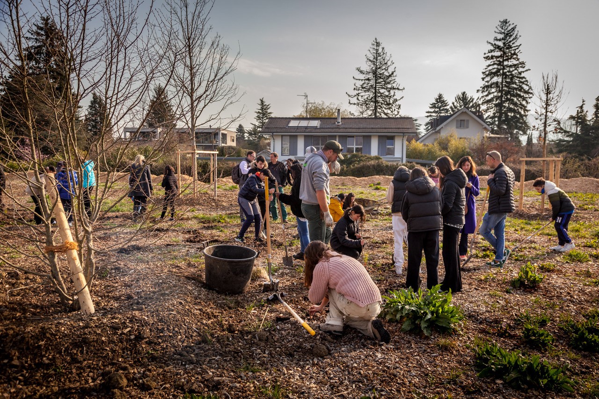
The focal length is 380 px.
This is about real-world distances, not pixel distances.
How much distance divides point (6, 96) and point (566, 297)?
7.18 m

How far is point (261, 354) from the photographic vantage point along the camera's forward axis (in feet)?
12.3

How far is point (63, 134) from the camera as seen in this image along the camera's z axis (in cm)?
394

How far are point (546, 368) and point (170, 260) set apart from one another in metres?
5.29

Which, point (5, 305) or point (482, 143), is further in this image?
point (482, 143)

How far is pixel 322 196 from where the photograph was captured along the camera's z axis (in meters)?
5.52

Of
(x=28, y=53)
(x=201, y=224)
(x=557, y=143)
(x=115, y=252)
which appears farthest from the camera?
(x=557, y=143)

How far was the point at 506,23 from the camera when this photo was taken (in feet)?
148

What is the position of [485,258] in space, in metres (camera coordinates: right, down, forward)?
(3.71, 1.18, 7.59)

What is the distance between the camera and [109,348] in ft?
11.1

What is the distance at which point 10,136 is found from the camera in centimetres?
348

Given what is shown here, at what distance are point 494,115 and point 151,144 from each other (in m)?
49.2

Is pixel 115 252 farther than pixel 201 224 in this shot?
No

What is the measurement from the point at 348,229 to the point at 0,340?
4116 mm

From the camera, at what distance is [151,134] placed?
405cm

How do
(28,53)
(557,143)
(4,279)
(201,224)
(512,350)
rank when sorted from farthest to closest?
(557,143), (201,224), (4,279), (512,350), (28,53)

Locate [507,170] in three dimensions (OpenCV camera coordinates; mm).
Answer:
(3730, -520, 6828)

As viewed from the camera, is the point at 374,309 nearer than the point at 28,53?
No

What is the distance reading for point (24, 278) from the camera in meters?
4.89

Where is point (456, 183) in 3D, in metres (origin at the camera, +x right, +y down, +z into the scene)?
(2.29, -0.24, 5.56)

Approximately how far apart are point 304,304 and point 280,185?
18.8 feet

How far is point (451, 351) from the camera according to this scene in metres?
3.87

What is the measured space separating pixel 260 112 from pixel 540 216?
194 feet
